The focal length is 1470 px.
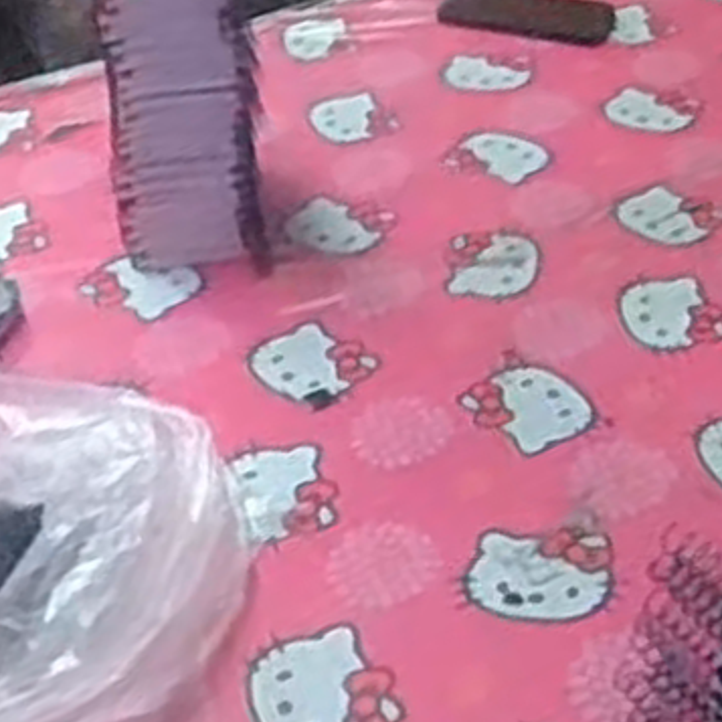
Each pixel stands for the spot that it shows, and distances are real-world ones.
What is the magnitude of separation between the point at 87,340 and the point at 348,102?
384 mm

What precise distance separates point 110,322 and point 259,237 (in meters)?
0.135

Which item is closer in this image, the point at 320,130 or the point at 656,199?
the point at 656,199

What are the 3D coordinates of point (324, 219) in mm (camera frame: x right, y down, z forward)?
(-29, -113, 1179)

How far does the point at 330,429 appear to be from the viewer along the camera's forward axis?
0.995m

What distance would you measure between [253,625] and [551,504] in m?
0.201

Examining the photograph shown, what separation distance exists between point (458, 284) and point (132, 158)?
261mm

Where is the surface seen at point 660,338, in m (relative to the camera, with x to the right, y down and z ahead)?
(0.218, -0.016, 1.067)

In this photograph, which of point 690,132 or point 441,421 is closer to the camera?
point 441,421

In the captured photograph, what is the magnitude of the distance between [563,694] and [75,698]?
0.848ft

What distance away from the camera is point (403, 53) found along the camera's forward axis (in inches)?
55.89

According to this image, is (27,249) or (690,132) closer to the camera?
(27,249)

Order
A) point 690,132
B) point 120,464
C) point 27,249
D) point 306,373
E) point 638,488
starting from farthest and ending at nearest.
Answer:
point 690,132, point 27,249, point 306,373, point 638,488, point 120,464

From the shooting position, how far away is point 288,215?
3.907 ft

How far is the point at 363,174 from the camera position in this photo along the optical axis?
1.248m

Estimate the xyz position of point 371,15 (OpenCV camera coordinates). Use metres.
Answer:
(0.009, -0.355, 1.488)

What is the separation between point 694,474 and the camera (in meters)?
0.956

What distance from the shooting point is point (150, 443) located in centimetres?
84.8

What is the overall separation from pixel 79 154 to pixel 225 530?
52.5cm

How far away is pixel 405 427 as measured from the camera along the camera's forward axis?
0.994 m

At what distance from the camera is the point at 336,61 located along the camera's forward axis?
1401mm

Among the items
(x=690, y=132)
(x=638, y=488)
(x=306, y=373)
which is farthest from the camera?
(x=690, y=132)

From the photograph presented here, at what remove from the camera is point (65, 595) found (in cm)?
78.5
